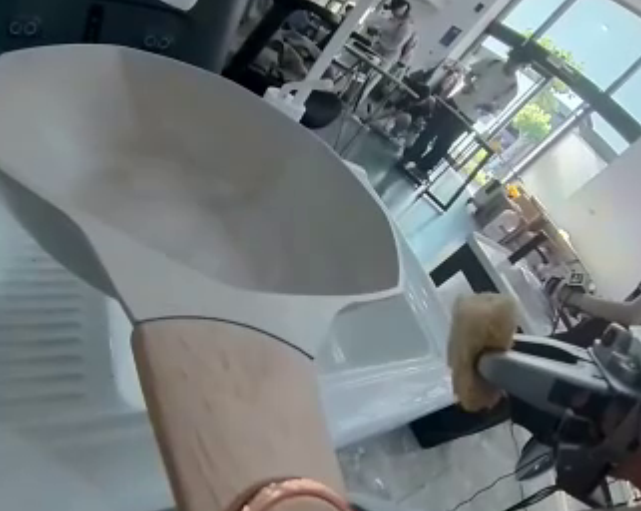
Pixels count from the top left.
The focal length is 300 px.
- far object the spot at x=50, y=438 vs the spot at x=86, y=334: The spot at x=86, y=334.
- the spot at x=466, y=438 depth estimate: 60.4 inches.
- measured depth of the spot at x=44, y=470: 4.1 inches.
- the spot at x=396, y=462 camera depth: 45.3 inches.
